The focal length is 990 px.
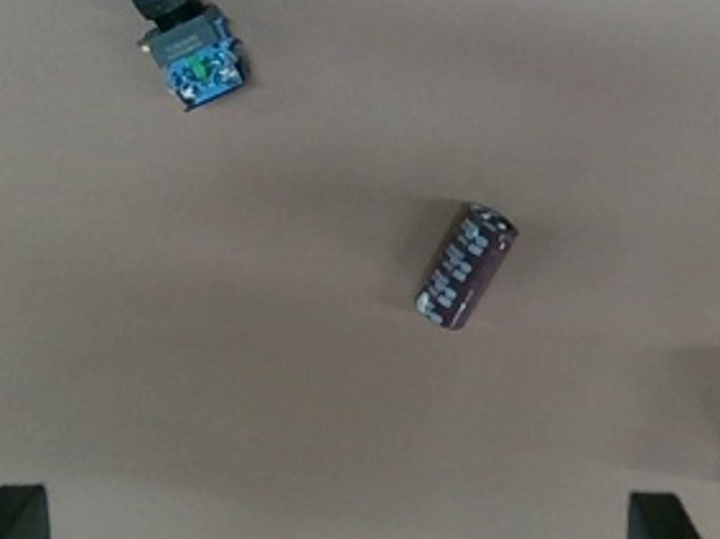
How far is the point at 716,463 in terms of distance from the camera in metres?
0.577

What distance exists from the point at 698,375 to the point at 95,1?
1.254 ft

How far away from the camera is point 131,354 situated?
1.857ft

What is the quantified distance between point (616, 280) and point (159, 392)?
264 mm

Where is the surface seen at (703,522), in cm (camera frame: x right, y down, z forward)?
(20.5, 15.0, 59.4)

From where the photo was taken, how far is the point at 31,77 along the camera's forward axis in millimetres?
504

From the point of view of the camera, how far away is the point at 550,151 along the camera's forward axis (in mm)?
505

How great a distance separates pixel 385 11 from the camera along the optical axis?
0.481 m

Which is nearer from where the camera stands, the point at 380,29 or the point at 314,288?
the point at 380,29

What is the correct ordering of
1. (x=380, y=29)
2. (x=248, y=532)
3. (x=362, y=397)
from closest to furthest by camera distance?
(x=380, y=29) < (x=362, y=397) < (x=248, y=532)

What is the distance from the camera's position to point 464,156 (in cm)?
50.9

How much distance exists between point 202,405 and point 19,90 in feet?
0.661

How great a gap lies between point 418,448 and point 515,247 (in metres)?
0.136

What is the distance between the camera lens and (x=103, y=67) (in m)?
0.500

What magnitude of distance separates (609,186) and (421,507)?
8.79 inches

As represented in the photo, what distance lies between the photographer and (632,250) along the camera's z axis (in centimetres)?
52.5

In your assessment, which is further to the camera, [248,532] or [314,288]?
[248,532]

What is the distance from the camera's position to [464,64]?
19.26 inches

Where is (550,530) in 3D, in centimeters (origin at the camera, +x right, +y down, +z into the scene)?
(11.5, 15.4, 60.1)

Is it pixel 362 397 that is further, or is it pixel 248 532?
pixel 248 532

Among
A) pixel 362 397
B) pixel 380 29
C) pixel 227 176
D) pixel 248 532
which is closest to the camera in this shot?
pixel 380 29

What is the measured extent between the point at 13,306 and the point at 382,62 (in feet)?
0.807

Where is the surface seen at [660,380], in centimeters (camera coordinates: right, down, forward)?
(17.0, 6.2, 55.6)
